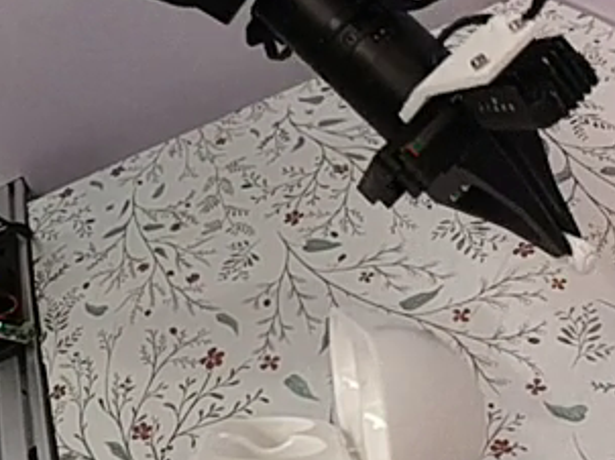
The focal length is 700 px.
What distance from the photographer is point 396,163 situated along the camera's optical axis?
1.023 ft

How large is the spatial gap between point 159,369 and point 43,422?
100 millimetres

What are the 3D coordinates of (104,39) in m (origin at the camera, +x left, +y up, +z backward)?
(0.233, 0.219, -0.757)

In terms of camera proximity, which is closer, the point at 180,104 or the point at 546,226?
the point at 546,226

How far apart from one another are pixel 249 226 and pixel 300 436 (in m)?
0.54

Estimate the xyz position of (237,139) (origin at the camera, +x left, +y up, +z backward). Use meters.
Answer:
(0.077, 0.099, -0.753)

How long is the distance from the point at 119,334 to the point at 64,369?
0.05 meters

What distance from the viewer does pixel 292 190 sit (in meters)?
0.65

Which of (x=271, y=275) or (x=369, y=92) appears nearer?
(x=369, y=92)

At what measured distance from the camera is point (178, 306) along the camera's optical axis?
56.5cm

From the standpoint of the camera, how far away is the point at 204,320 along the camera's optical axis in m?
0.54

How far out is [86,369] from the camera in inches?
20.81

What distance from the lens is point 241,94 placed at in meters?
0.86

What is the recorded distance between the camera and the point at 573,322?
452 mm

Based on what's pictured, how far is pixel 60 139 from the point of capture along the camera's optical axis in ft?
2.63

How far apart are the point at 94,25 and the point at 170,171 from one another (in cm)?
19.6

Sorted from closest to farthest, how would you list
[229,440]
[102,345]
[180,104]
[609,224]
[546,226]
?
[229,440] → [546,226] → [609,224] → [102,345] → [180,104]

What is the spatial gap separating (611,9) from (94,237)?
66.4cm

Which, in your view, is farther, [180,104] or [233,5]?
[180,104]

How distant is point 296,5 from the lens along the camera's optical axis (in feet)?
1.08

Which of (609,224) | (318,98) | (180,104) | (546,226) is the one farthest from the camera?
(180,104)

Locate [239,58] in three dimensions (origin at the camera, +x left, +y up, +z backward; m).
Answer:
(0.083, 0.211, -0.830)

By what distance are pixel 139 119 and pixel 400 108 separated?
56.1cm
